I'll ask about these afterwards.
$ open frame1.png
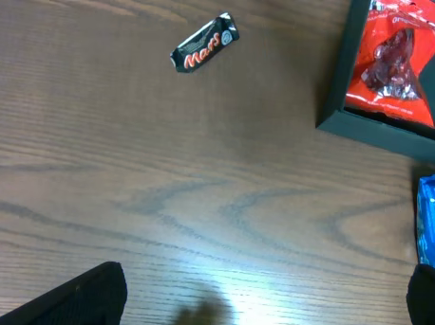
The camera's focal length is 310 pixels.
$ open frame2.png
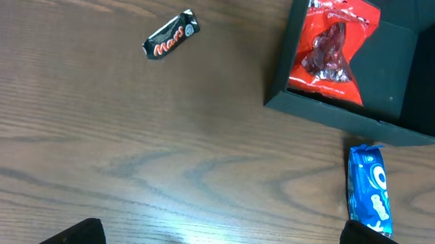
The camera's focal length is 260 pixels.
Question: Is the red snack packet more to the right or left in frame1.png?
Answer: right

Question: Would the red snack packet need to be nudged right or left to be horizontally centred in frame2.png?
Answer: left

